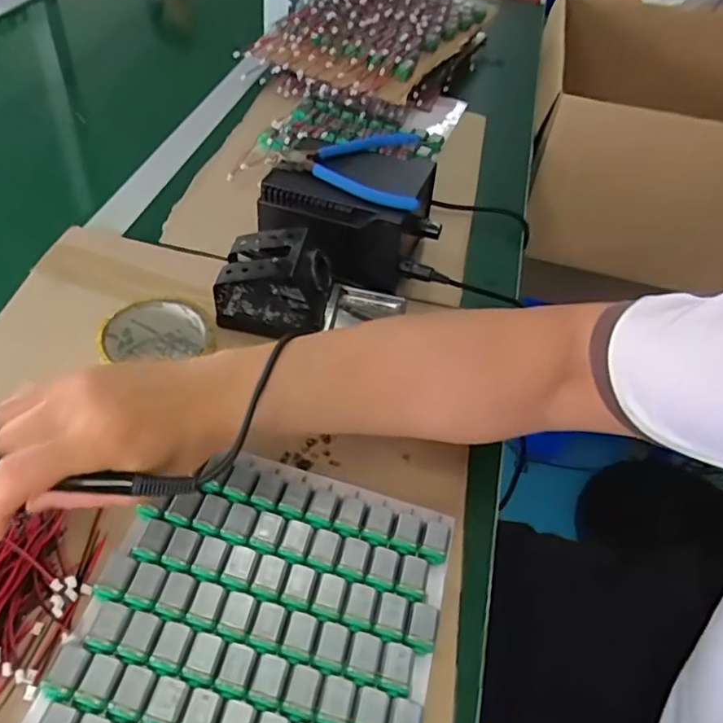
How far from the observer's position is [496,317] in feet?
1.336

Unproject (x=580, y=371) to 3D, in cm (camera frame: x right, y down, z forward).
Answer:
(14.2, 0.6, 39.3)

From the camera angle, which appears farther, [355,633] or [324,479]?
[324,479]

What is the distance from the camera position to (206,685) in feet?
1.051

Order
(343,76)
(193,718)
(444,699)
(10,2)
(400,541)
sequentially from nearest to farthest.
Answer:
(193,718) → (444,699) → (400,541) → (343,76) → (10,2)

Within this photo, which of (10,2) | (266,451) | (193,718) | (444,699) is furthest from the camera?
(10,2)

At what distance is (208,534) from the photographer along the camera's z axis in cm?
37.5

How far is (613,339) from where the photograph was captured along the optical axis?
35.0 centimetres

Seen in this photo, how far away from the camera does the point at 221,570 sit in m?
0.361

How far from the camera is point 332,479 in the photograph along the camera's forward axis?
16.64 inches

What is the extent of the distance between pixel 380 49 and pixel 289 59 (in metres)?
0.128

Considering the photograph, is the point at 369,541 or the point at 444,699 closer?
the point at 444,699

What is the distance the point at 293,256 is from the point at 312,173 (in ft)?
0.360

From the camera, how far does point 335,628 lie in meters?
0.349

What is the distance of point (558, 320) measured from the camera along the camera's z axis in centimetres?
40.3

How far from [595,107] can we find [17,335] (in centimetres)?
73.0

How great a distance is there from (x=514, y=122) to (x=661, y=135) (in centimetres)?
33.9

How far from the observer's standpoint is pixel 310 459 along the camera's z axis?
0.440 m

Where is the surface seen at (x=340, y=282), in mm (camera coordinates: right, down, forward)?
(-20, -74, 548)

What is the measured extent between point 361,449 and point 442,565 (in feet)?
0.337

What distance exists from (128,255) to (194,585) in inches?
13.14

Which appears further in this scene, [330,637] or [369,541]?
[369,541]

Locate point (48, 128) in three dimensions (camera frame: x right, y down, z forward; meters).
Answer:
(-0.647, -0.482, 1.171)
